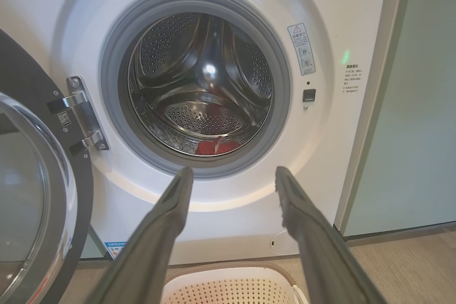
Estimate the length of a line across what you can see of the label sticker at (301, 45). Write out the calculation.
Real size ≈ 7.9 cm
Endpoints: (295, 25), (310, 72)
Size in the image = √((310 - 295)² + (72 - 25)²) = 49 px
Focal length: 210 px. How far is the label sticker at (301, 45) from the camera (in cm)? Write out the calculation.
Depth = focal length · real size / size in the image = 210 · 7.9 / 49 = 33.9 cm
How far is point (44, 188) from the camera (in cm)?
27.8
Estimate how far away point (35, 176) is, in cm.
27.3
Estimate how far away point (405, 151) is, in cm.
44.0
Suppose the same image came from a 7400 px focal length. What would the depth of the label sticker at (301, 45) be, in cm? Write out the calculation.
Depth = focal length · real size / size in the image = 7400 · 7.9 / 49 = 1193.1 cm
